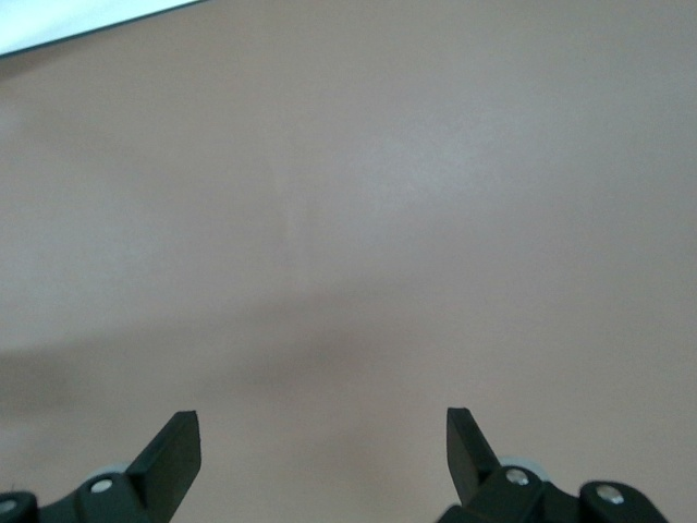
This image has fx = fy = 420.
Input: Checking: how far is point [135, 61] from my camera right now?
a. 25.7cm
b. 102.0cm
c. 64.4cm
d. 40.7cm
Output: c
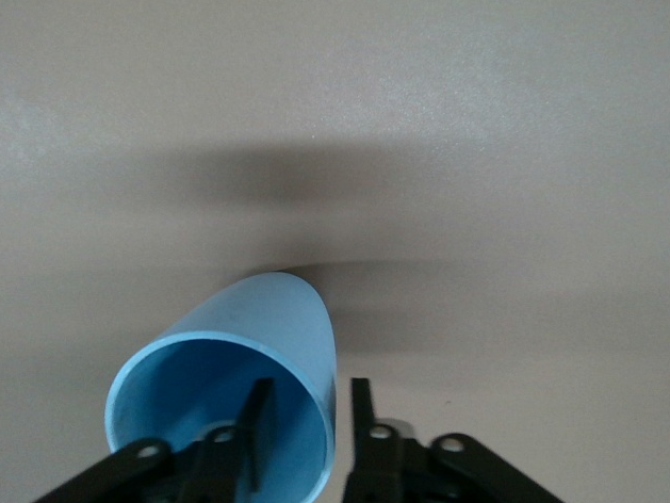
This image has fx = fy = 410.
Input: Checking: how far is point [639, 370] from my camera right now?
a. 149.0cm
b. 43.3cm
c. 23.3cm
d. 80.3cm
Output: c
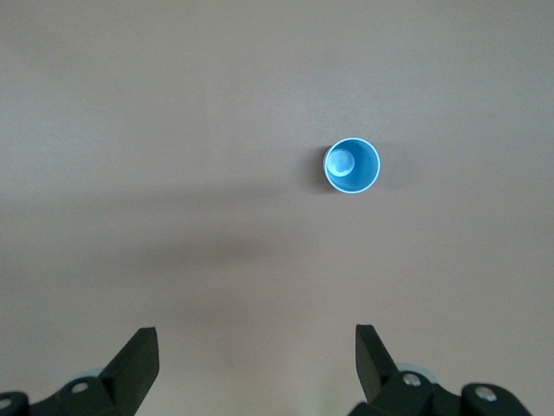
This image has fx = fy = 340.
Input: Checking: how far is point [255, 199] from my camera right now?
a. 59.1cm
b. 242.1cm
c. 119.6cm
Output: a
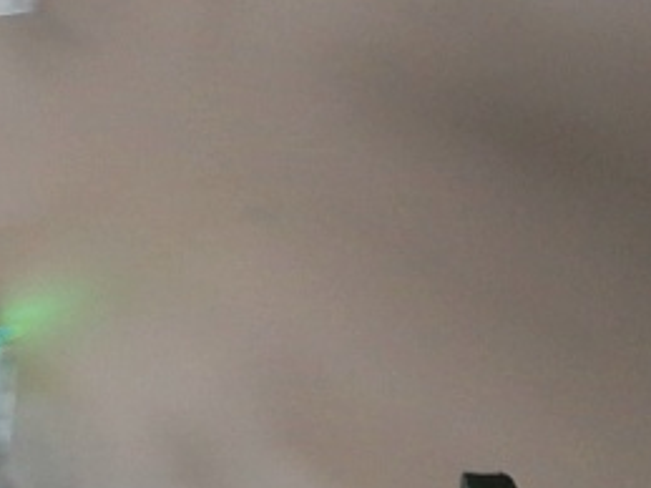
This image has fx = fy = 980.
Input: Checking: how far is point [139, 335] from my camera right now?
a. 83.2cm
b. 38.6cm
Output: a
